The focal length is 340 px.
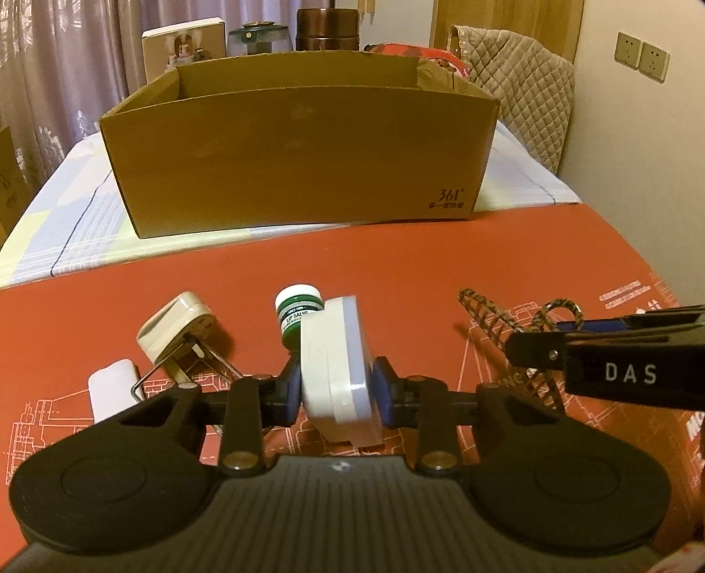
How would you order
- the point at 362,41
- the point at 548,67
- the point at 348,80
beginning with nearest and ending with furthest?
the point at 348,80, the point at 548,67, the point at 362,41

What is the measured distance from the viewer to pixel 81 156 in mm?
420

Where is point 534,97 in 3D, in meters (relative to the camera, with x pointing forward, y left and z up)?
(0.660, -0.460, 0.466)

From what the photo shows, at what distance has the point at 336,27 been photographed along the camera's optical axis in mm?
436

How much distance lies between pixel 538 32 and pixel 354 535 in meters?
0.998

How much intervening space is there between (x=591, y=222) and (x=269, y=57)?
46.1 cm

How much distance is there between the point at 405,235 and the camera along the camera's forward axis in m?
0.306

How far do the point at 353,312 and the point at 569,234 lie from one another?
1.041 feet

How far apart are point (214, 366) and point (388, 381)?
131 mm

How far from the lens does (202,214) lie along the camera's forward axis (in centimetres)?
27.6

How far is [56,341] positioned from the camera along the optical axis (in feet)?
0.633

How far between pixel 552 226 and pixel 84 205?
569 millimetres

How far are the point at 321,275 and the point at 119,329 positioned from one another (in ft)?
0.541

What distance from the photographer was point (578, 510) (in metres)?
0.039

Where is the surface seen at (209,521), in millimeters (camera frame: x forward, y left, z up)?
(42, 23, -39)

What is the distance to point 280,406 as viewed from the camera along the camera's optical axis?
0.102 metres

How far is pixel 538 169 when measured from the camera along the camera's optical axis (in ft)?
1.448

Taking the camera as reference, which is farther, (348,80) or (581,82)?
(581,82)

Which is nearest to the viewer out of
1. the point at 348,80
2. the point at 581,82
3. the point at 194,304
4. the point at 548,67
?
the point at 194,304

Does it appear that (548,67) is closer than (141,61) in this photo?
Yes

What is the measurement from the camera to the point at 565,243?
12.43 inches

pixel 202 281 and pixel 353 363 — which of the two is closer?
pixel 353 363

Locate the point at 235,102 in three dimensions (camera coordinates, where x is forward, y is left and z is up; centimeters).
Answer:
(20.8, 8.3, 13.3)
